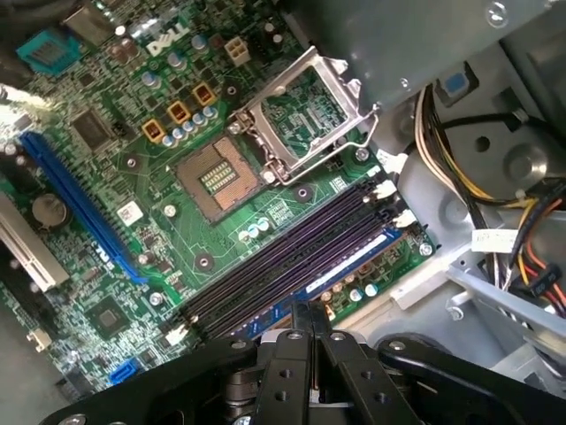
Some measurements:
<question>Say the depth of the point at (21, 166).
A. 4.9 inches B. 2.9 inches C. 8.2 inches</question>
<answer>C</answer>
<question>How far off is the point at (21, 166) from the point at (16, 233)?
A. 1.6 inches B. 0.8 inches C. 3.3 inches D. 0.4 inches</question>
<answer>A</answer>
<question>Distance of the point at (328, 238) from the lens?
A. 18.0 inches B. 38.3 inches C. 8.4 inches</question>
<answer>C</answer>
<question>Using depth, how far is the point at (309, 111) from the point at (328, 238)?
A. 12.5 inches B. 3.1 inches C. 6.2 inches D. 1.5 inches</question>
<answer>B</answer>
